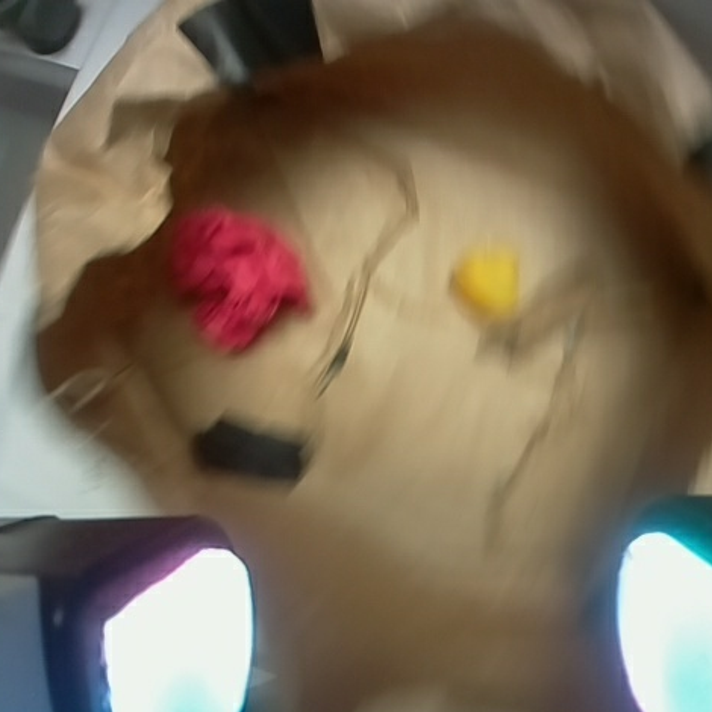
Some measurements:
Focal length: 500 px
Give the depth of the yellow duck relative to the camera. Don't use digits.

Two hundred fifty-two millimetres

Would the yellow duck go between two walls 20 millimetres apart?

Nope

